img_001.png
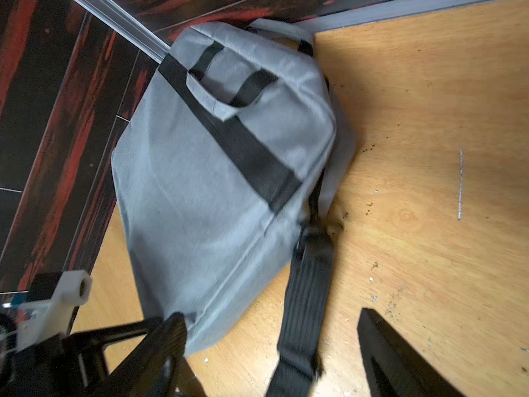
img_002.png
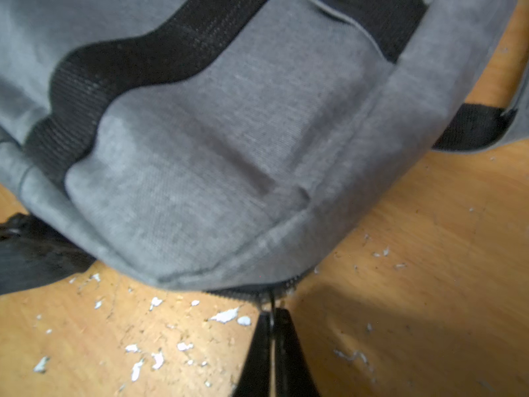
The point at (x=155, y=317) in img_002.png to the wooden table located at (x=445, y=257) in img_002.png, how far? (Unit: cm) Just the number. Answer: 15.3
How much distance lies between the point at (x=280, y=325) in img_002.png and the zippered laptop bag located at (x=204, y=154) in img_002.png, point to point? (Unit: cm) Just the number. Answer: 6.1
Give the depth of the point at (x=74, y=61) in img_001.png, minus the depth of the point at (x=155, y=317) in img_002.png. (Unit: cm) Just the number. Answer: 37.7
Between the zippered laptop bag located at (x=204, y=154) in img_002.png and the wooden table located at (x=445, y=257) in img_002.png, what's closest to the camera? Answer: zippered laptop bag
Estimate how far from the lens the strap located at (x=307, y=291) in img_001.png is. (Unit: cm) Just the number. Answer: 20.3
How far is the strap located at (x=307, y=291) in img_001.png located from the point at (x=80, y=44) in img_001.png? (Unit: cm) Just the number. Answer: 67.5
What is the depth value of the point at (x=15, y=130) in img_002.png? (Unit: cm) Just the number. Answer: 8.9
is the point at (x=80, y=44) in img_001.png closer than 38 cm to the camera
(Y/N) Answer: N
